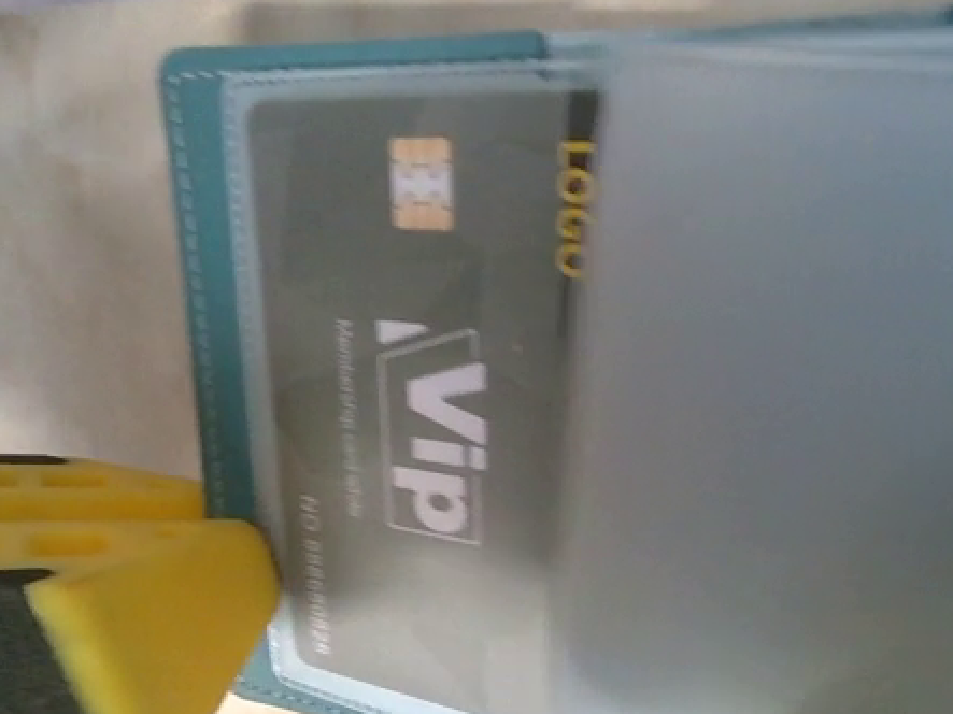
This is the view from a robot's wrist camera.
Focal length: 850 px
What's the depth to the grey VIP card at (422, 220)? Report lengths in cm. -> 10.7 cm
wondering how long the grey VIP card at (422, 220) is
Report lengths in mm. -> 89 mm
